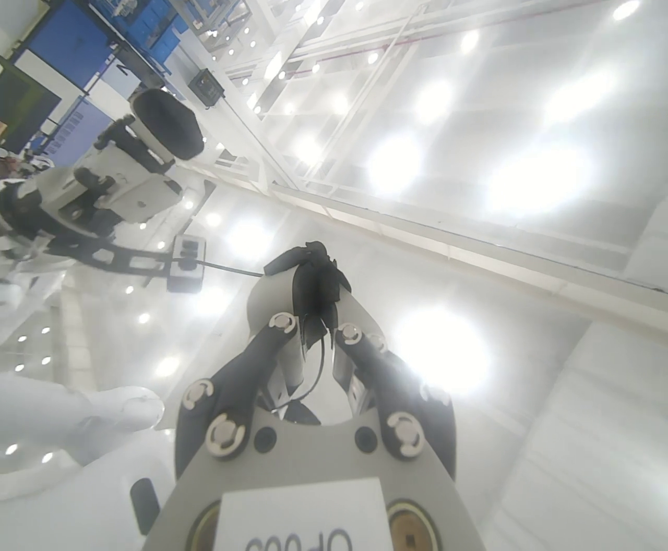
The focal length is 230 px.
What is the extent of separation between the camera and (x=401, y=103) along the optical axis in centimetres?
378.2

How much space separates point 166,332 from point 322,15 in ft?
25.48

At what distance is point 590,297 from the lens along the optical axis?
1.56 meters

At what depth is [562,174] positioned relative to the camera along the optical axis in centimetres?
195.7

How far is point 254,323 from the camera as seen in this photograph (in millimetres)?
112

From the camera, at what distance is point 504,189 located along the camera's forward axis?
2.27 metres

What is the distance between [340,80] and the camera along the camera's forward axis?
4732 mm

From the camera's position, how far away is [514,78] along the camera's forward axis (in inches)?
119.37

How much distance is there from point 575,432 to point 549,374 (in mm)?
508

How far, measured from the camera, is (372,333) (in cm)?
9.9

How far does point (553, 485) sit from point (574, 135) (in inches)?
114.07

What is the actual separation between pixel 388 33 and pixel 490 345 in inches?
219.03

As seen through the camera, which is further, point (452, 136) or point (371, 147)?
point (371, 147)

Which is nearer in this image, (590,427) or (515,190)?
(590,427)

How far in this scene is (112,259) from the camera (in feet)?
0.75

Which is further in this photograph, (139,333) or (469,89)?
(139,333)

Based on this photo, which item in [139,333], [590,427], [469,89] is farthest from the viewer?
[139,333]

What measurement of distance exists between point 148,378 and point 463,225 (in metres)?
5.71

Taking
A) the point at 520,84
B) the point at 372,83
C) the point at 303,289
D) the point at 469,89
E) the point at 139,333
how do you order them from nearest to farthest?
the point at 303,289, the point at 520,84, the point at 469,89, the point at 372,83, the point at 139,333

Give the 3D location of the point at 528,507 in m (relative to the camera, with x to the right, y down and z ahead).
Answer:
(1.321, 1.490, 1.482)

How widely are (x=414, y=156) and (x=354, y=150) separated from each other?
3.219ft

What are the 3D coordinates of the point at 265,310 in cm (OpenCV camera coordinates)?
(-2.7, 1.8, 11.4)

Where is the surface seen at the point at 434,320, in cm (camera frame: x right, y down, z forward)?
(124.8, 50.8, 255.2)
